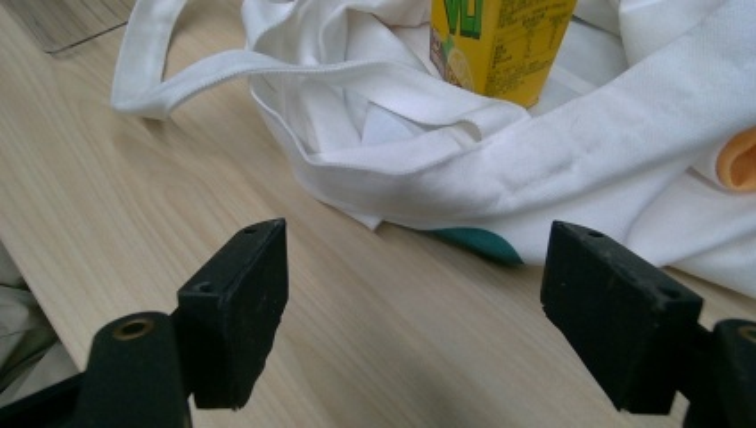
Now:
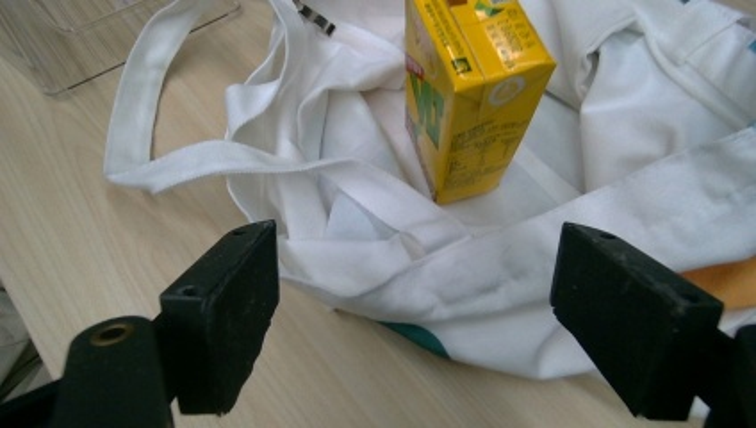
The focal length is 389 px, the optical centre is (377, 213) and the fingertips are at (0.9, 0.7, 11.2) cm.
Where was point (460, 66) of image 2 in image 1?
out of view
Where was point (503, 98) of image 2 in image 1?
out of view
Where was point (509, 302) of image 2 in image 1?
[586, 178]
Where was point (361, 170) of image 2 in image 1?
[394, 74]
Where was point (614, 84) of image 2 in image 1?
out of view
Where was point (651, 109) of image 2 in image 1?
out of view
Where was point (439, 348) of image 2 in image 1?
[507, 251]
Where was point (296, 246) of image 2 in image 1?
[330, 156]
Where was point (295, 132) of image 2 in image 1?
[317, 50]
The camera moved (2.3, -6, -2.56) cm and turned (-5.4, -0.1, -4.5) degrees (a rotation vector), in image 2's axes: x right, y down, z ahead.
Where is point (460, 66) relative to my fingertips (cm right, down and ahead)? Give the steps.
In image 1: out of view, so can't triangulate
Estimated depth ≈ 14.2 cm
Right of the camera = (x - centre x) × depth / focal length = (460 - 377) × 14.2 / 389 = 3.0 cm
Down from the camera = (y - centre y) × depth / focal length = (66 - 213) × 14.2 / 389 = -5.4 cm
Offset = (right, down, depth) - fingertips = (3.0, -5.4, 14.2) - (0.9, 0.7, 11.2) = (2.1, -6.1, 3.0) cm
If I closed now, would that point be between the fingertips? no
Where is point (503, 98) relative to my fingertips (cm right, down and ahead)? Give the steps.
In image 1: out of view, so can't triangulate
Estimated depth ≈ 15.3 cm
Right of the camera = (x - centre x) × depth / focal length = (503 - 377) × 15.3 / 389 = 5.0 cm
Down from the camera = (y - centre y) × depth / focal length = (98 - 213) × 15.3 / 389 = -4.5 cm
Offset = (right, down, depth) - fingertips = (5.0, -4.5, 15.3) - (0.9, 0.7, 11.2) = (4.1, -5.2, 4.1) cm
If I closed now, would that point be between the fingertips? no
